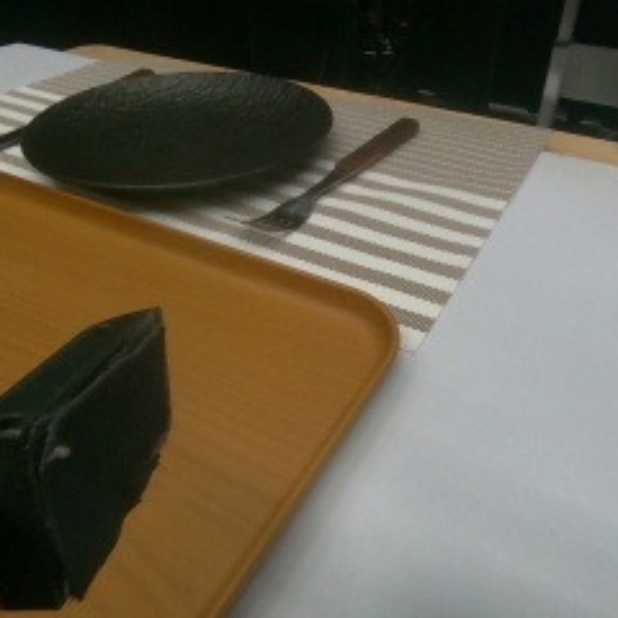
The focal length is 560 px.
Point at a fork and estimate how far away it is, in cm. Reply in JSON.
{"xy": [287, 217], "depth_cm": 33.0}
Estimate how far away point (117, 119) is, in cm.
41.7
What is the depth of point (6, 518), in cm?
6.1
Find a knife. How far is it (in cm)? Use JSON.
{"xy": [6, 140], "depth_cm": 41.4}
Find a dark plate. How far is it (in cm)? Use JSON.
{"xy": [181, 130], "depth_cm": 40.9}
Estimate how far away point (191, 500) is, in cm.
18.8
